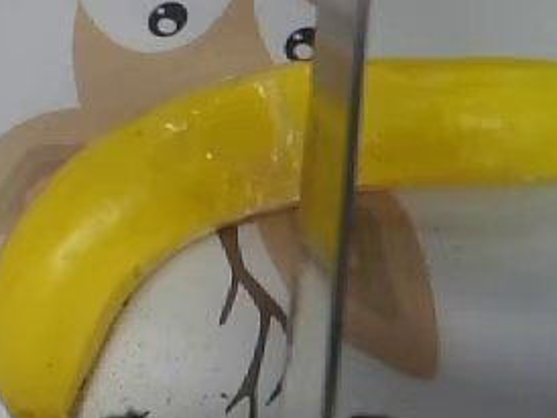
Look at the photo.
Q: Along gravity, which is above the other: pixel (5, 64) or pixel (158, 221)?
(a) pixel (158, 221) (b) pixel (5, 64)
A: a
